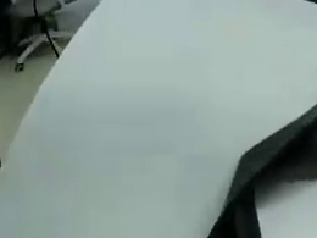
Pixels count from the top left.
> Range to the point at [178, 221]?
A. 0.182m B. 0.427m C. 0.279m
A
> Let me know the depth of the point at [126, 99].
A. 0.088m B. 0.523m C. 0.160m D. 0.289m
D
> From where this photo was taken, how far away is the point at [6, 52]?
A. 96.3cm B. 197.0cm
B
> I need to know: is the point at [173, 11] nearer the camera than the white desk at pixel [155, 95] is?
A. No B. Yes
A
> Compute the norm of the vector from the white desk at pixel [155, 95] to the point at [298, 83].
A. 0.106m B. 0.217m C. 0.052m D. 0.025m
B
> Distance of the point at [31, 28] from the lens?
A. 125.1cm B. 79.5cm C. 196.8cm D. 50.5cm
C
